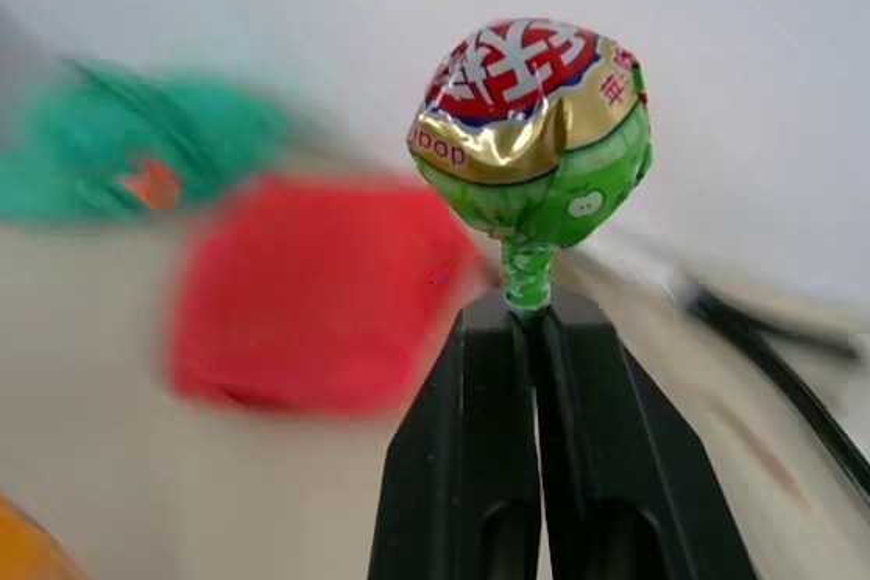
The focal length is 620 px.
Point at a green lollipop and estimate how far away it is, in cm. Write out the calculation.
Pixel: (530, 136)
Edge pixels: (464, 221), (606, 36)
Size in the image = sqrt((606 - 464)**2 + (221 - 36)**2) = 233 px
Actual size ~ 3.0 cm
Distance from the camera = focal length * actual size / size in the image = 620 * 3.0 / 233 = 8.0 cm
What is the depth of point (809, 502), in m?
0.400
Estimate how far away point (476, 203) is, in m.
0.079
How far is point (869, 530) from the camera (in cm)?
38.5
